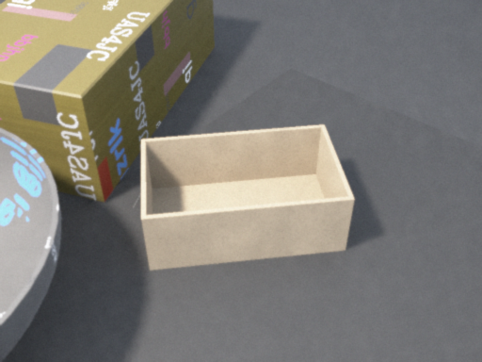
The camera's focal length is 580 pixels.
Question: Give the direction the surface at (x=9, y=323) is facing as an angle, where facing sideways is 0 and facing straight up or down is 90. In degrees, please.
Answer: 3

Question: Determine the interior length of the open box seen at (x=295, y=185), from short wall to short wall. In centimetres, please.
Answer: 8.1

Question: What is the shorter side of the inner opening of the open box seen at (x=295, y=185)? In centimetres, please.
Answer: 4.7

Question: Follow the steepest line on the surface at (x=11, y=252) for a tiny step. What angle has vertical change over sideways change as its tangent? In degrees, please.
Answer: 37

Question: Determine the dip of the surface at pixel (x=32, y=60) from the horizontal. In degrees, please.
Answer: 0

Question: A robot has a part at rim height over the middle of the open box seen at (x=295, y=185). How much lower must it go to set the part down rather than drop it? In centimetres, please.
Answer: 2.9

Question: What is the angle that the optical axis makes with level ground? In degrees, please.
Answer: 42

